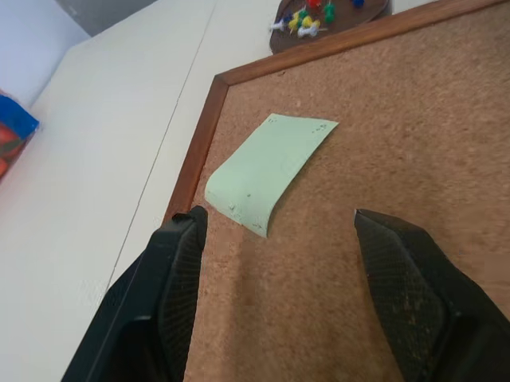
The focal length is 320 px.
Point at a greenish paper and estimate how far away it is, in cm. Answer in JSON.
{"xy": [245, 189], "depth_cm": 17.2}
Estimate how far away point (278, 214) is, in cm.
15.6
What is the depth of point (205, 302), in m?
0.150
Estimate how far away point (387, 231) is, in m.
0.086
